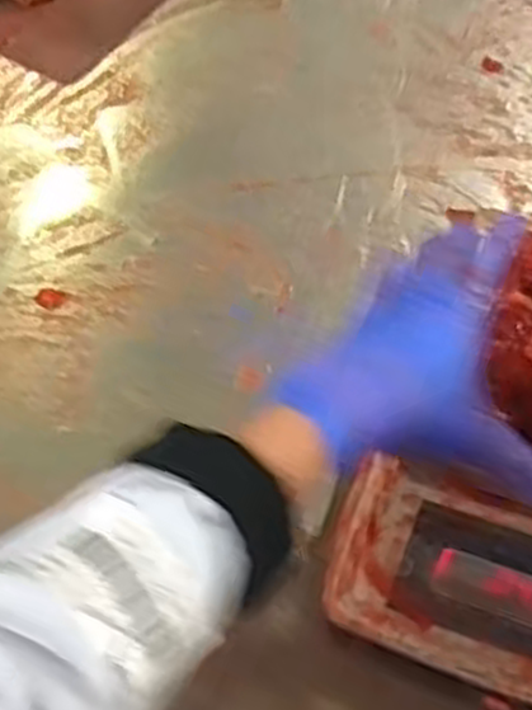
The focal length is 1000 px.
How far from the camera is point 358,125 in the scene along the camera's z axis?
2.727 ft

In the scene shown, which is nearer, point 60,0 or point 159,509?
point 159,509

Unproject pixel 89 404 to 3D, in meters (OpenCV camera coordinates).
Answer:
(-0.125, 0.035, 0.706)

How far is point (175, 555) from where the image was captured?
14.72 inches

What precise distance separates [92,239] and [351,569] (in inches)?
13.54

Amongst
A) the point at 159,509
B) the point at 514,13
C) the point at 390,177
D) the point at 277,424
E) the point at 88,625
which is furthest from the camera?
the point at 514,13

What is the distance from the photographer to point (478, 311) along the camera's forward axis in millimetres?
504

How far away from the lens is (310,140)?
824 mm

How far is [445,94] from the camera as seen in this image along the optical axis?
849 mm

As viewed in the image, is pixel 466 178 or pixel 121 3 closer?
pixel 466 178

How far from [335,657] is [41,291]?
0.336 metres

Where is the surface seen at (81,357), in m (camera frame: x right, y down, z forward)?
(-0.133, 0.002, 0.720)

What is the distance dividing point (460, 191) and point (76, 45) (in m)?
0.350

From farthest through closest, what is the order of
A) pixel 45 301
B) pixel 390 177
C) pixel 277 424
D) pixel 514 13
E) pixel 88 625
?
pixel 514 13 → pixel 390 177 → pixel 45 301 → pixel 277 424 → pixel 88 625

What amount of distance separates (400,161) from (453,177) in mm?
44

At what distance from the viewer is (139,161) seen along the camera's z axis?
2.687 ft

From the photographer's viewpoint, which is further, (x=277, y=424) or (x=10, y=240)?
(x=10, y=240)

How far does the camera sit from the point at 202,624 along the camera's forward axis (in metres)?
0.369

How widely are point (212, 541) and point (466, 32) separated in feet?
2.074

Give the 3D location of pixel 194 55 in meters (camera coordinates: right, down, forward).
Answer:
(-0.062, -0.254, 0.875)

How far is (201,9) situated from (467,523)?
1.838 ft

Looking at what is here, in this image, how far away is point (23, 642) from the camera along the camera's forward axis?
12.69 inches

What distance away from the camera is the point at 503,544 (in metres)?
0.532
